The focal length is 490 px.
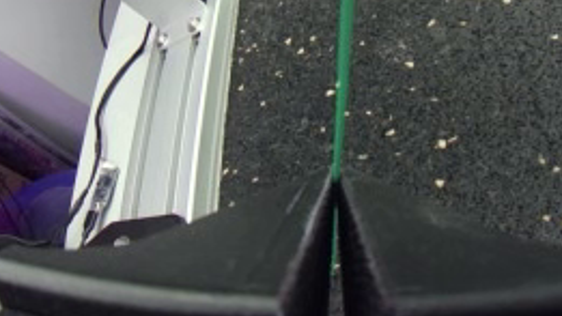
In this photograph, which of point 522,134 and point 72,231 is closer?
point 522,134

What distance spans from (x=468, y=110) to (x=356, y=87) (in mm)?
77

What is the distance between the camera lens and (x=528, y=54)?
23.3 centimetres

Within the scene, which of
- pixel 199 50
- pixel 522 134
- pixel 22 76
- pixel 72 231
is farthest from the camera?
pixel 22 76

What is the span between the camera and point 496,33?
0.250 meters

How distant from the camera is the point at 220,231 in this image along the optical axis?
71mm

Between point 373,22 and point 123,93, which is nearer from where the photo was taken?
point 373,22

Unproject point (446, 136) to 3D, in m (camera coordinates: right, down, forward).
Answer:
(0.087, -0.010, 0.250)

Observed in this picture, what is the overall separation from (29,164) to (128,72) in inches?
51.91

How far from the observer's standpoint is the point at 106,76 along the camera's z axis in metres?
0.540

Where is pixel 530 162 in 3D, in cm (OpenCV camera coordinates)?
(11.9, 0.6, 21.6)

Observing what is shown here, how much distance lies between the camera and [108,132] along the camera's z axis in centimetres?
48.6

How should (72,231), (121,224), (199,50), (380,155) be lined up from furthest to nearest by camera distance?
(72,231) > (199,50) > (121,224) > (380,155)

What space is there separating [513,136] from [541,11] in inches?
3.01

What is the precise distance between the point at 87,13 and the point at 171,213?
1.408 metres

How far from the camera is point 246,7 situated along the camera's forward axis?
1.314 feet

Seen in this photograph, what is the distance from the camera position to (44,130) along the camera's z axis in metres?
1.545

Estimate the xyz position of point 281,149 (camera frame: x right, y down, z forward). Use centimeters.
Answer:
(0.0, -0.5, 31.8)

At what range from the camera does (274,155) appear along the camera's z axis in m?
0.320

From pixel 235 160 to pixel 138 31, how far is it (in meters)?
0.274

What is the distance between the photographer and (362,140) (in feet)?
0.925

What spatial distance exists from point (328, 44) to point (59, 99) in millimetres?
1308

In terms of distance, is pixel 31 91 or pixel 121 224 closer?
pixel 121 224
